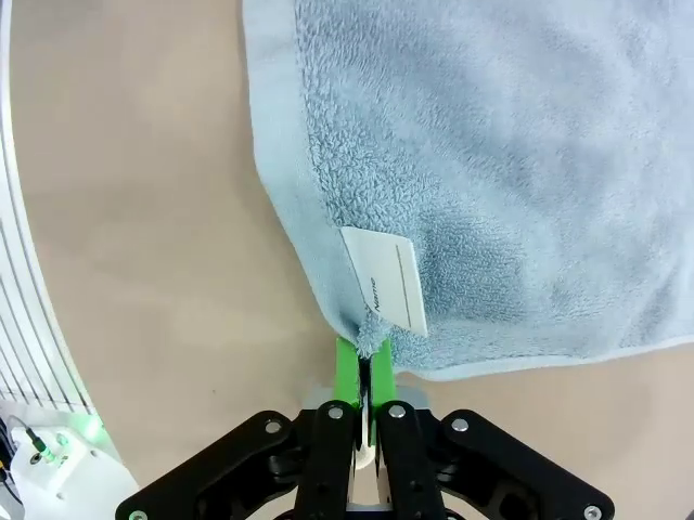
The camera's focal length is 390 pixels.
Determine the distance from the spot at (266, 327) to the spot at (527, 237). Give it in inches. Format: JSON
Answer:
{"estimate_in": 4}
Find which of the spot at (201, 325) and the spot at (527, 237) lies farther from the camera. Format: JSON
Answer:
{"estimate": "spot at (201, 325)"}
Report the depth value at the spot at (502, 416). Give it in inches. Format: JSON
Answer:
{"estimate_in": 7}
